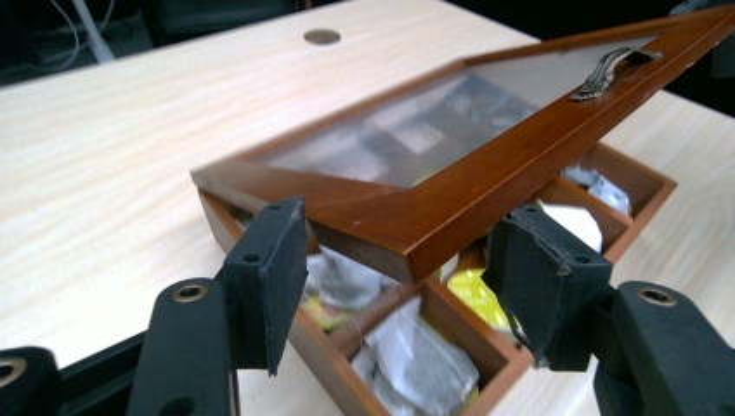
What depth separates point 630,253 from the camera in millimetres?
279

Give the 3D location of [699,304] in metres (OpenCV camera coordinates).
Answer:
(0.224, 0.065, 0.252)

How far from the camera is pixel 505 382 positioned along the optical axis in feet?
0.53

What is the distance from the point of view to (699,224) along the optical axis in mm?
302

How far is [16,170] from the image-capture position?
0.30 metres

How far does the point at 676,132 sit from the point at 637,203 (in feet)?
0.61

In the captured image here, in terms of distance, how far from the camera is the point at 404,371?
178 millimetres

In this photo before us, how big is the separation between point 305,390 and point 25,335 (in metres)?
0.17

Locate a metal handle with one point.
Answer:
(611, 70)

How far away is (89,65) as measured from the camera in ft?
5.06

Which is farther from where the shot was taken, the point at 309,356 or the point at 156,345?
the point at 309,356

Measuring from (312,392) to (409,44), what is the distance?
446mm

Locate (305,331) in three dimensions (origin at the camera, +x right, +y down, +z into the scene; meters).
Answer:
(-0.028, 0.057, 0.173)

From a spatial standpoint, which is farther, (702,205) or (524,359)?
(702,205)

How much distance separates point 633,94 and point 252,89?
361 millimetres

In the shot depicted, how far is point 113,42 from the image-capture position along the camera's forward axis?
1.71 metres

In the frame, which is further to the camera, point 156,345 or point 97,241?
point 97,241

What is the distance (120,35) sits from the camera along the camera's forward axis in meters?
1.76
